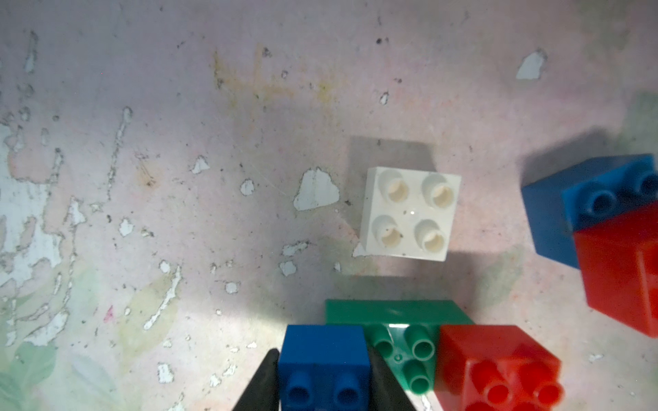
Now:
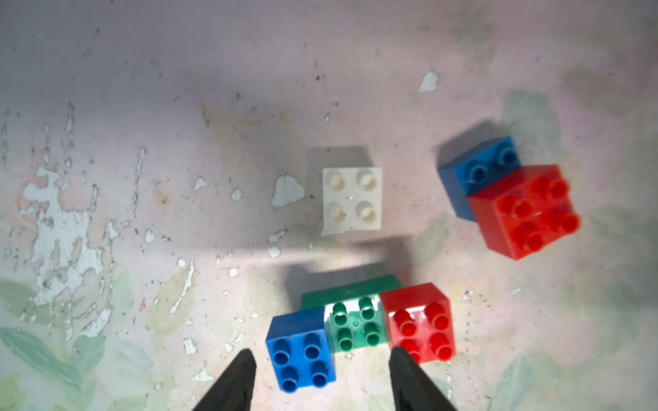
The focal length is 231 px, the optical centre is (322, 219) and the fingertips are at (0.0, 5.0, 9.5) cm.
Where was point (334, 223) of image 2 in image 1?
[383, 245]
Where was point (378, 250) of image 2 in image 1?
[425, 284]
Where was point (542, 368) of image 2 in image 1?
out of view
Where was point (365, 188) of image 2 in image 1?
[434, 203]
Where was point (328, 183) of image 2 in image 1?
[381, 188]
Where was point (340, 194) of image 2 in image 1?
[398, 206]
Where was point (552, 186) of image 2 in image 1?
out of view
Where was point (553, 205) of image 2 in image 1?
out of view
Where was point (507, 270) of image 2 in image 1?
[588, 330]
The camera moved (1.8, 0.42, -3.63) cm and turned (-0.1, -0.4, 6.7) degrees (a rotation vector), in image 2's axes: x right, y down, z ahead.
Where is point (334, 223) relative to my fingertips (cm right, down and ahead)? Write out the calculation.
Same point in image 1: (383, 245)
Lens distortion: small
With the camera's turn undone = (383, 245) rotated by (0.1, 0.4, -6.7) degrees = (387, 237)
Disparity in x = 387 − 334 = 53 px
Pixels from centre = 387 − 322 = 65 px
Depth = (focal length × move right − pixels from centre × move ahead) / disparity = (231 × 1.8 − 65 × (-3.63)) / 53 = (415.8 − (-235.95)) / 53 = 651.75 / 53 = 12.3 cm
Right of the camera = (x − centre x) × depth / focal length = (334 − 322) × 12.3 / 231 = 0.6 cm
Down from the camera = (y − centre y) × depth / focal length = (223 − 219) × 12.3 / 231 = 0.2 cm
From the fingertips = (right, down, depth) − fingertips = (0.6, 0.2, 12.3) − (0.0, 5.0, 9.5) = (0.6, -4.8, 2.8) cm
Would closing now pinch that exact spot? no
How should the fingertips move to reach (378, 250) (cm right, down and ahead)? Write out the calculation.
Same point in image 1: (425, 284)
Lens distortion: small
With the camera's turn undone = (425, 284) rotated by (0.1, 0.4, -6.7) degrees = (434, 271)
Disparity in x = 434 − 378 = 56 px
Pixels from centre = 434 − 322 = 112 px
Depth = (focal length × move right − pixels from centre × move ahead) / disparity = (231 × 1.8 − 112 × (-3.63)) / 56 = (415.8 − (-406.56)) / 56 = 822.36 / 56 = 14.7 cm
Right of the camera = (x − centre x) × depth / focal length = (378 − 322) × 14.7 / 231 = 3.6 cm
Down from the camera = (y − centre y) × depth / focal length = (250 − 219) × 14.7 / 231 = 2.0 cm
From the fingertips = (right, down, depth) − fingertips = (3.6, 2.0, 14.7) − (0.0, 5.0, 9.5) = (3.6, -3.0, 5.2) cm
Would closing now pinch that exact spot? no
